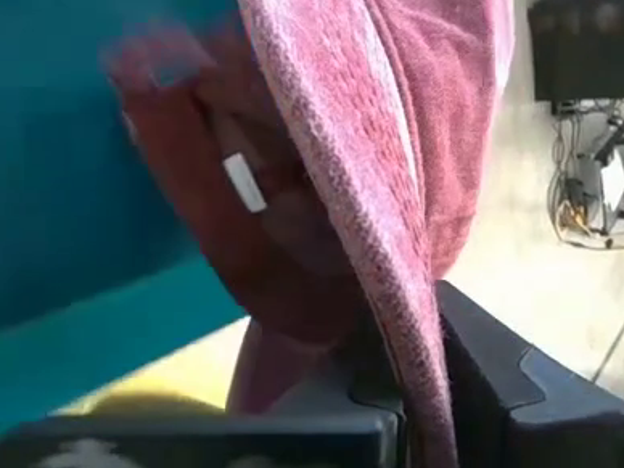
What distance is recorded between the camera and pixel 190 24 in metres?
0.27

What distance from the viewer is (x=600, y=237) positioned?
3.10 m

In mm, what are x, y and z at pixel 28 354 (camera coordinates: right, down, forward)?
(-114, 49, 228)

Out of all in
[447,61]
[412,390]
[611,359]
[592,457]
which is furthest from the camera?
[611,359]

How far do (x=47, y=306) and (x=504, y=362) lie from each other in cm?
22.2

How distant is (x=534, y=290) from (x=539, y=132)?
34.16 inches

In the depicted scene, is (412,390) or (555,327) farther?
(555,327)

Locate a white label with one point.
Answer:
(246, 182)

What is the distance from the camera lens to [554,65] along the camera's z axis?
2.42 meters

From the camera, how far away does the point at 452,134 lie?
0.13m

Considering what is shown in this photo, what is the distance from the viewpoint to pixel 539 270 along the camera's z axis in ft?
9.27

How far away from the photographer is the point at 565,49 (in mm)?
2349

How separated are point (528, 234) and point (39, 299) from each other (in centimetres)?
274.8

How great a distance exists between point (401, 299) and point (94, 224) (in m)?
0.21

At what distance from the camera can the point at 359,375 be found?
2.64 inches

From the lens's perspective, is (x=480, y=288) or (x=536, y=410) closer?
(x=536, y=410)

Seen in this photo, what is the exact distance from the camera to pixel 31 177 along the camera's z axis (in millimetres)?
231

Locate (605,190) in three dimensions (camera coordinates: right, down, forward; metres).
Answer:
(1.785, -0.264, 2.987)
